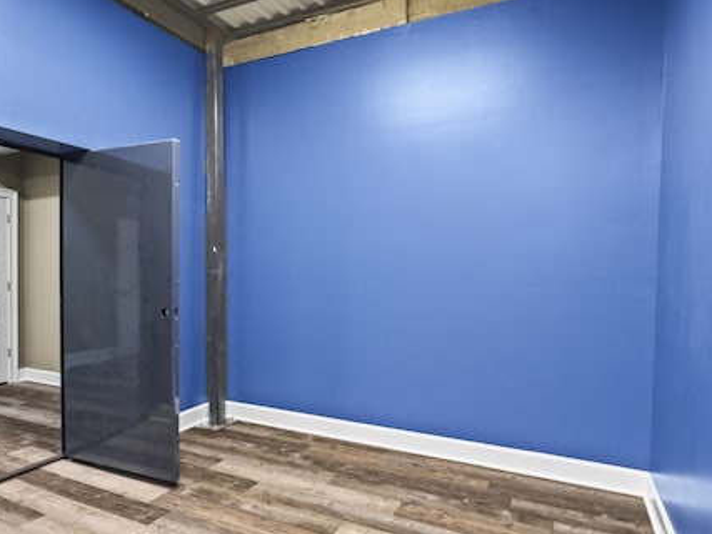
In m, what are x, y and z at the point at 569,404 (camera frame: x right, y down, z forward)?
(1.27, 0.84, 3.09)

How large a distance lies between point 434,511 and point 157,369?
177 centimetres

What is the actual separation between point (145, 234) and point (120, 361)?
0.86m

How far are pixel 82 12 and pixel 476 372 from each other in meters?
3.52

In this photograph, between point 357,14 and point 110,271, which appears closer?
point 110,271

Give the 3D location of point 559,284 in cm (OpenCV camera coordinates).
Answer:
(123, 10, 309)

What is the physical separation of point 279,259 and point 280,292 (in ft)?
0.91

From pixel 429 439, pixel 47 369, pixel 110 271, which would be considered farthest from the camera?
pixel 47 369

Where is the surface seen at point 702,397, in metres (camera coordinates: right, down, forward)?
(1.29, 0.49, 1.99)

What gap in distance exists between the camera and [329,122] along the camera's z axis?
3.57 metres

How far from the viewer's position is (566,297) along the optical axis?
3.08 metres

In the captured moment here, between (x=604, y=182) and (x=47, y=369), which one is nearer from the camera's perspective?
(x=604, y=182)

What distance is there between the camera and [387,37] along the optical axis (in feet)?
11.1

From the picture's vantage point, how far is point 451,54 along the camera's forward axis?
3.24 meters

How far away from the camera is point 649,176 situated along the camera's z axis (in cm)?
293

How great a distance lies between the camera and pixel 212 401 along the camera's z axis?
3.71 m

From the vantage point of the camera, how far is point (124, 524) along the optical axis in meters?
2.24

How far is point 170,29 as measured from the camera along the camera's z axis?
3.35 m

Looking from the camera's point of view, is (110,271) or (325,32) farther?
(325,32)

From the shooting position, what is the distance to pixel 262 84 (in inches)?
148

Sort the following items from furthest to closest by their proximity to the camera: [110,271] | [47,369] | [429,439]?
[47,369]
[429,439]
[110,271]

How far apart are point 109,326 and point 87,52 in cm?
181

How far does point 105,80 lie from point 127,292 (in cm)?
146
